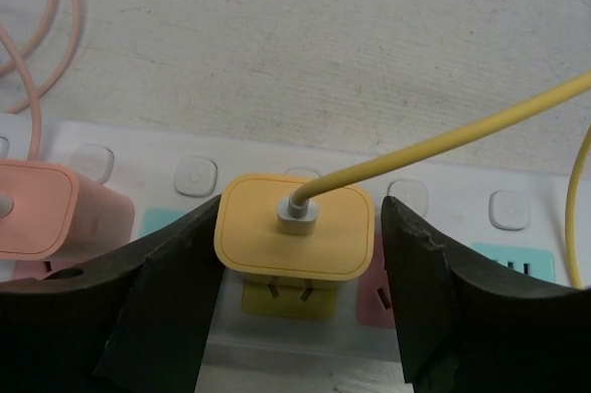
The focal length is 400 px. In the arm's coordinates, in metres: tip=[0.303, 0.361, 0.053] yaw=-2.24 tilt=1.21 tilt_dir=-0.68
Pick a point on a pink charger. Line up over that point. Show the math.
Pink charger: pixel (58, 216)
Spot straight below the gripper: (305, 206)
Error right in the image ≈ -0.068 m
Error up in the image ≈ -0.013 m
Image right, in the arm's axes = (cos(yaw), sin(yaw)) = (cos(-2.24), sin(-2.24)) = (-0.620, -0.784)
Image up, in the arm's axes = (-sin(yaw), cos(yaw)) = (0.784, -0.620)
Move = error right × image right + error up × image up = -0.068 × (-0.620, -0.784) + (-0.013) × (0.784, -0.620) = (0.032, 0.061) m
Target = tip + move = (0.303, 0.361) + (0.032, 0.061) = (0.335, 0.422) m
Length of the move = √(0.032² + 0.061²) = 0.069 m
Lined up before moving (within 0.02 m)? 0.069 ≥ 0.02, so no
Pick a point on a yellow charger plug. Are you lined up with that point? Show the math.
Yellow charger plug: pixel (318, 249)
Spot straight below the gripper: (305, 206)
Error right in the image ≈ 0.005 m
Error up in the image ≈ -0.020 m
Image right, in the arm's axes = (cos(yaw), sin(yaw)) = (cos(-2.24), sin(-2.24)) = (-0.620, -0.784)
Image up, in the arm's axes = (-sin(yaw), cos(yaw)) = (0.784, -0.620)
Move = error right × image right + error up × image up = 0.005 × (-0.620, -0.784) + (-0.020) × (0.784, -0.620) = (-0.019, 0.008) m
Target = tip + move = (0.303, 0.361) + (-0.019, 0.008) = (0.284, 0.369) m
Length of the move = √((-0.019)² + 0.008²) = 0.021 m
Lined up (within 0.02 m)? 0.021 ≥ 0.02, so no
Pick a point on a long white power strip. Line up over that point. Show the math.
Long white power strip: pixel (464, 201)
Spot straight below the gripper: (305, 206)
Error right in the image ≈ 0.063 m
Error up in the image ≈ 0.004 m
Image right, in the arm's axes = (cos(yaw), sin(yaw)) = (cos(-2.24), sin(-2.24)) = (-0.620, -0.784)
Image up, in the arm's axes = (-sin(yaw), cos(yaw)) = (0.784, -0.620)
Move = error right × image right + error up × image up = 0.063 × (-0.620, -0.784) + 0.004 × (0.784, -0.620) = (-0.036, -0.052) m
Target = tip + move = (0.303, 0.361) + (-0.036, -0.052) = (0.267, 0.309) m
Length of the move = √((-0.036)² + (-0.052)²) = 0.063 m
Lined up before moving (within 0.02 m)? 0.063 ≥ 0.02, so no
